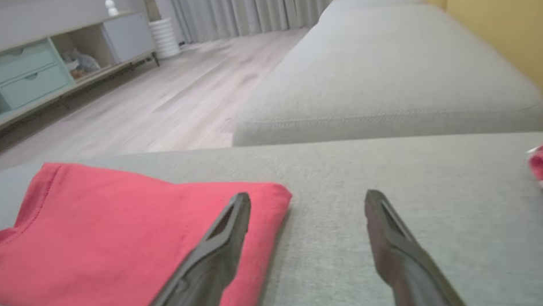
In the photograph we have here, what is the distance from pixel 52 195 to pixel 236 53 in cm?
269.8

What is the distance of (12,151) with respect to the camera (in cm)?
172.2

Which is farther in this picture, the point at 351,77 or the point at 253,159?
the point at 351,77

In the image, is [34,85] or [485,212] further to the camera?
[34,85]

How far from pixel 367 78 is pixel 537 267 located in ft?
1.398

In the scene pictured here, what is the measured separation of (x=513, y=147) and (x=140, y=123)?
171.1 centimetres

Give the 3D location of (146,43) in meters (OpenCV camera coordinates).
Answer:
(-1.118, -0.987, 2.775)

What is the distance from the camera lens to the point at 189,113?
5.367 feet

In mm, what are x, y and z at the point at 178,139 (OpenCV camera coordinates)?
(-422, -59, 1363)

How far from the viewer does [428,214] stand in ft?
0.625

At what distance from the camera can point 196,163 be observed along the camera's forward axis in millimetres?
355

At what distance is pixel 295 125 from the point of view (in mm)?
495

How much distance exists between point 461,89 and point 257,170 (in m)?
0.360

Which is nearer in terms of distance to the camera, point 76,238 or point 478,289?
point 478,289

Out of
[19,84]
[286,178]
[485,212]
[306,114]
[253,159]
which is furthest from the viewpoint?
[19,84]

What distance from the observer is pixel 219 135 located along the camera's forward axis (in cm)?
130.7

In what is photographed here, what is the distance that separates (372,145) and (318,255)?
16.9cm

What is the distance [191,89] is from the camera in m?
2.016

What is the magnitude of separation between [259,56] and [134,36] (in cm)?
109.9

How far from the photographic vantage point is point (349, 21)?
3.317 feet

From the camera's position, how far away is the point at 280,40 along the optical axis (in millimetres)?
2908

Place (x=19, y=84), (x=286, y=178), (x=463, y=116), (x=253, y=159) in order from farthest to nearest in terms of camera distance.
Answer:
(x=19, y=84) > (x=463, y=116) > (x=253, y=159) > (x=286, y=178)

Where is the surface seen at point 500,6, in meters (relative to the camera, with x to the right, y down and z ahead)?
(0.571, -0.369, 0.664)
